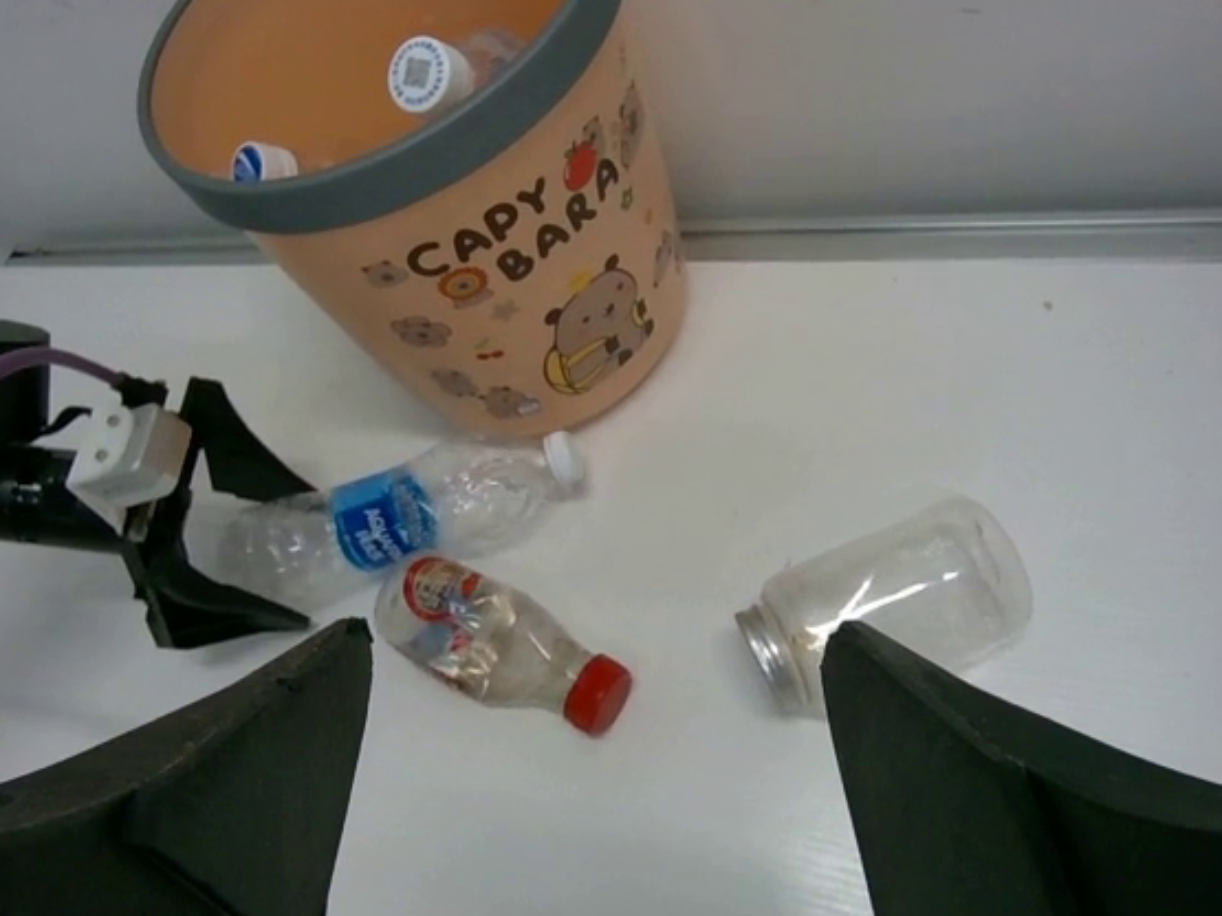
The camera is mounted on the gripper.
**Question:** In a frame centered on the jar with image x pointing right, is the x coordinate of the white cap at column 421, row 69 negative or positive?
**Answer:** negative

**Question:** If this photo were rotated 90 degrees counterclockwise, would the red-cap bottle at column 487, row 641 be above or below the jar?
**Answer:** below

**Question:** After turning the picture upside down, would the blue cap at column 260, row 161 end up nearer the bottom edge than the blue-label bottle at column 399, row 514?
**Answer:** yes

**Question:** If you packed items into a bag while scanning the picture left to right, would the blue cap at column 260, row 161 go in after the red-cap bottle at column 487, row 641?
**Answer:** no

**Question:** Which thirds line could the blue-label bottle at column 399, row 514 reach without crossing the centre of the frame: right or left?
**Answer:** left

